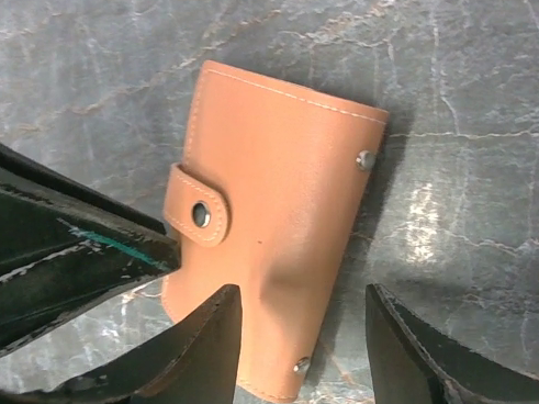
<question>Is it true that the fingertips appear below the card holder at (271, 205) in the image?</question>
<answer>Yes.</answer>
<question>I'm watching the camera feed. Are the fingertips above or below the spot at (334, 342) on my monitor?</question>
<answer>Above.</answer>
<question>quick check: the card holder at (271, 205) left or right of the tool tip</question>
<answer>Left.</answer>
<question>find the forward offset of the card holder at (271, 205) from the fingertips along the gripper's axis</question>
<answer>2.5 cm.</answer>
